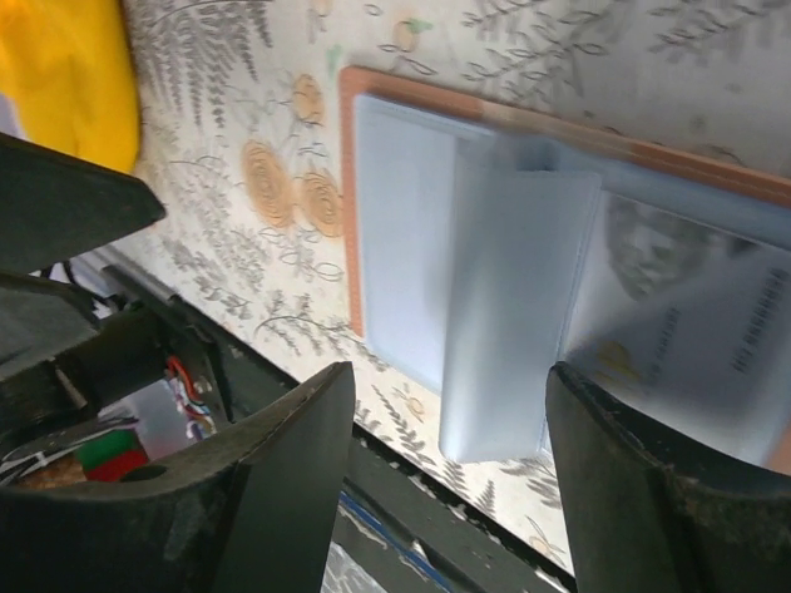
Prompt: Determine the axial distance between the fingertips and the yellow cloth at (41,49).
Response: 231 mm from the fingertips.

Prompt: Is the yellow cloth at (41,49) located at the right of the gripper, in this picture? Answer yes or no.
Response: no

